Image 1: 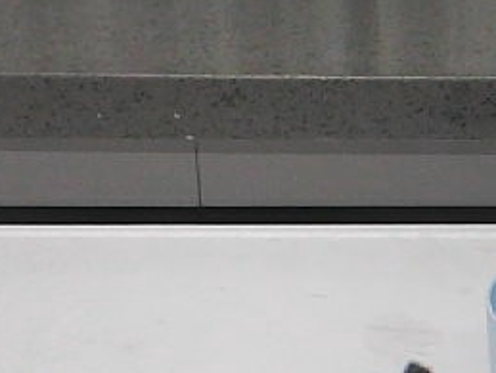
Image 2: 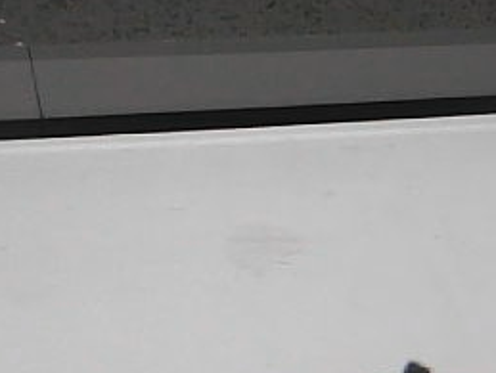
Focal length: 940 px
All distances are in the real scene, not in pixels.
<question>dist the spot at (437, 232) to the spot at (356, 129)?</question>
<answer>About 0.121 m</answer>
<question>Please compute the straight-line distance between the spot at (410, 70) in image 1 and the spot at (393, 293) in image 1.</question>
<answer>About 0.136 m</answer>
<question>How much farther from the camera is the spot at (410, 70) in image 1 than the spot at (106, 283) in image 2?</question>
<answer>0.107 m</answer>
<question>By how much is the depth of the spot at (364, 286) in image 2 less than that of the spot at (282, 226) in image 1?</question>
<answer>0.160 m</answer>
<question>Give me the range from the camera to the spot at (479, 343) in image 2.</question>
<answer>About 0.387 m</answer>
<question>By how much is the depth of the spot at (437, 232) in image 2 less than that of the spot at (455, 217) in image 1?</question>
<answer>0.126 m</answer>
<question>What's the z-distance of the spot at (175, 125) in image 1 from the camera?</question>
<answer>About 0.567 m</answer>
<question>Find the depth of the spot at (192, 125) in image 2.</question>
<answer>About 0.581 m</answer>
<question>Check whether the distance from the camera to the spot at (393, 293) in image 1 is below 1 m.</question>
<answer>Yes</answer>
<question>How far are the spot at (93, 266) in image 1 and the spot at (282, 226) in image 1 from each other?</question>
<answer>About 0.116 m</answer>
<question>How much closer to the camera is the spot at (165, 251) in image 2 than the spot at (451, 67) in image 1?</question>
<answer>0.088 m</answer>
